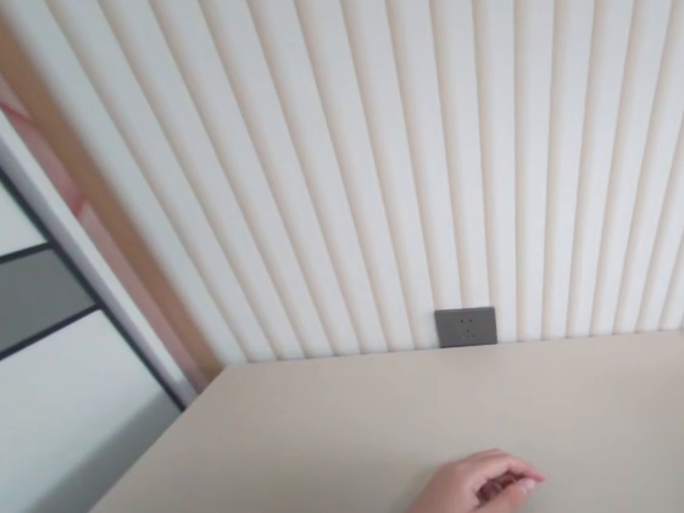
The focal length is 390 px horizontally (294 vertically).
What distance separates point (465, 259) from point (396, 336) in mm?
204

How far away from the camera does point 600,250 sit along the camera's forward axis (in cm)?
44.7

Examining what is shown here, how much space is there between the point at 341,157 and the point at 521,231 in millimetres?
235

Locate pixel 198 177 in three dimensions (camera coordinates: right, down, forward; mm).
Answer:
(-136, -111, 527)

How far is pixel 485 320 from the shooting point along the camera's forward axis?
553 mm

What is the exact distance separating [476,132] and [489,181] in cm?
7.3

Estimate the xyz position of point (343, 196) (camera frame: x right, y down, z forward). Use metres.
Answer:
(0.002, -0.091, 0.498)

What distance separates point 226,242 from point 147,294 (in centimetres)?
15.7

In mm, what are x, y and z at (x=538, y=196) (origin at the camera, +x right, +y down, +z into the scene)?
(220, -100, 432)

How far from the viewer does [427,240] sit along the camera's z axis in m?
0.51

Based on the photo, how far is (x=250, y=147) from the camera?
1.621 ft

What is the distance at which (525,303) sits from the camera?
20.59 inches

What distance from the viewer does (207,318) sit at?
67.2 centimetres

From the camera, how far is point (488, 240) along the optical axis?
48.3 centimetres

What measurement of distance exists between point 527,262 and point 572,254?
0.216ft

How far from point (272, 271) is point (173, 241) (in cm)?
10.9

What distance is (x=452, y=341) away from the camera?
589 millimetres

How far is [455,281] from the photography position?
0.53m
